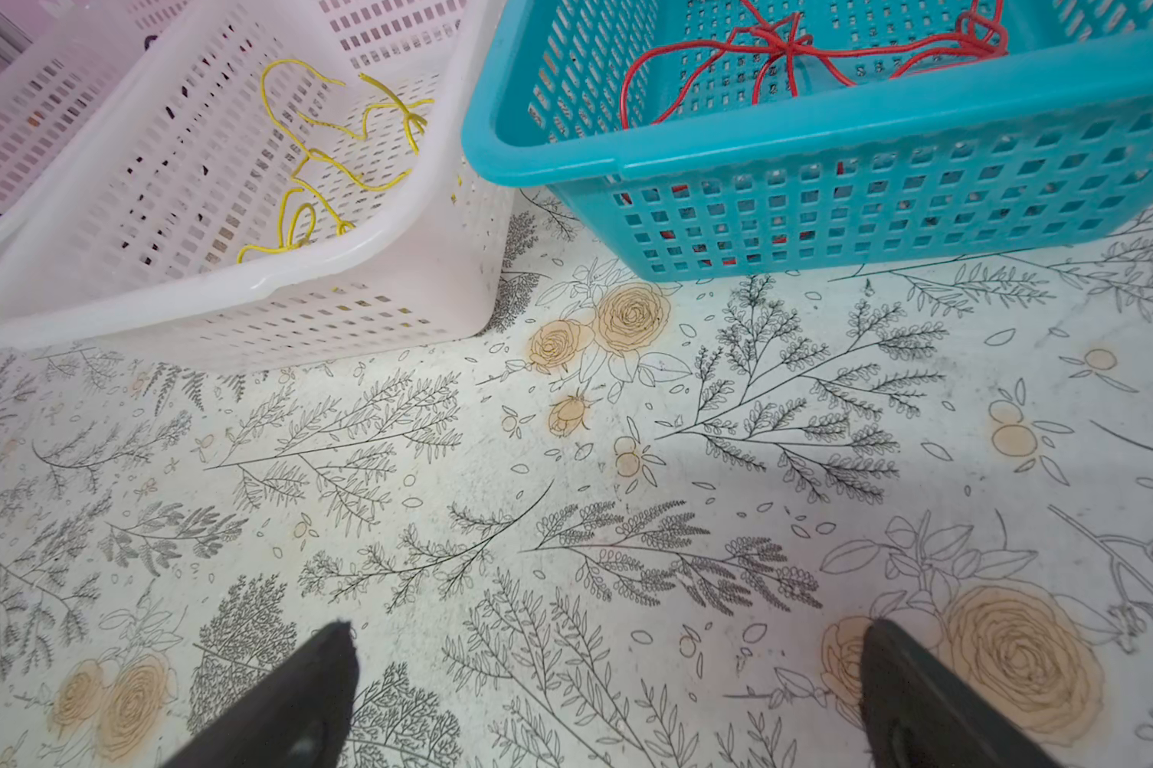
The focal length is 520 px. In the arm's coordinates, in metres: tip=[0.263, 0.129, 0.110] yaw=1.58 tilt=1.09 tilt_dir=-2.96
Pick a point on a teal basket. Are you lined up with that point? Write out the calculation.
Teal basket: at (1054, 139)
Going straight down, the gripper lands at: (693, 686)
Gap right in the image ≈ 0.128 m
Gap up in the image ≈ 0.117 m
Image right, in the arm's axes = (cos(yaw), sin(yaw)) = (cos(1.58), sin(1.58)) = (-0.009, 1.000)
Image up, in the arm's axes = (-sin(yaw), cos(yaw)) = (-1.000, -0.009)
Move = gap right × image right + gap up × image up = 0.128 × (-0.009, 1.000) + 0.117 × (-1.000, -0.009) = (-0.118, 0.127) m
Target = tip + move = (0.263, 0.129) + (-0.118, 0.127) = (0.145, 0.256) m
Length of the move = √((-0.118)² + 0.127²) = 0.173 m
Lined up (within 0.02 m)? 0.173 ≥ 0.02, so no
